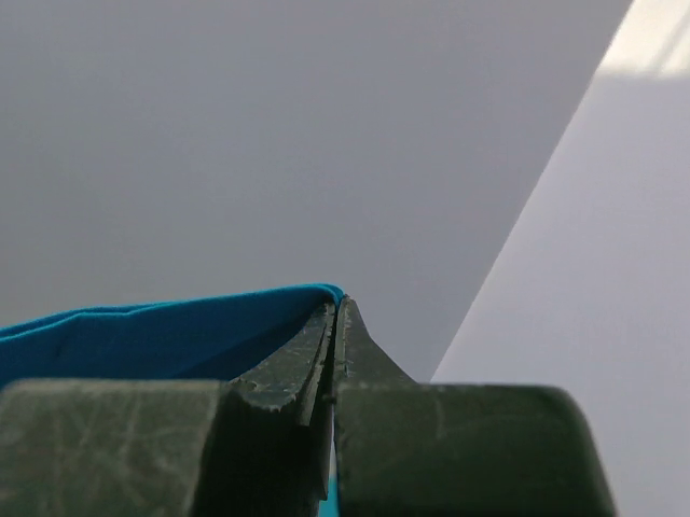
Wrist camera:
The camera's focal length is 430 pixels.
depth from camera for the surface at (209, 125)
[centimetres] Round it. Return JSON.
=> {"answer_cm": 67}
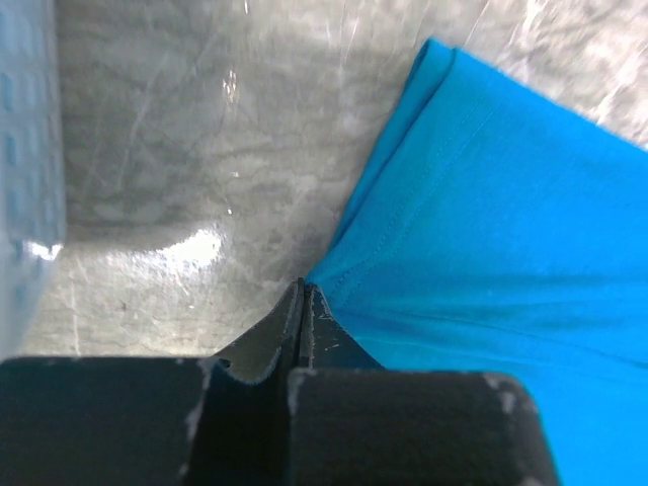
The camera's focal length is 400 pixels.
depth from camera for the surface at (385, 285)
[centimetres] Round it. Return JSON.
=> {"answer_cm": 16}
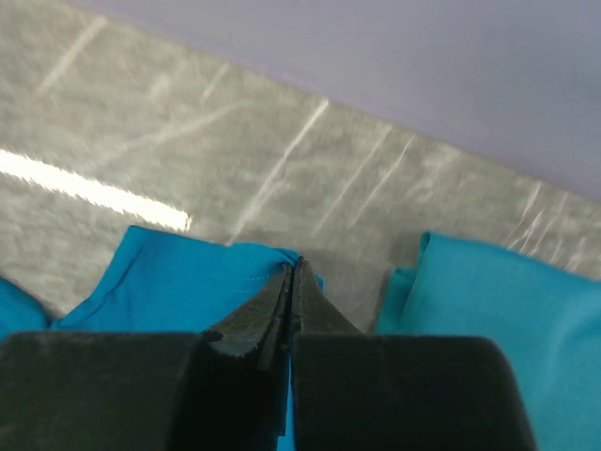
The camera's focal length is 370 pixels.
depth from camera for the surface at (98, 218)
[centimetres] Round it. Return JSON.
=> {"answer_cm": 23}
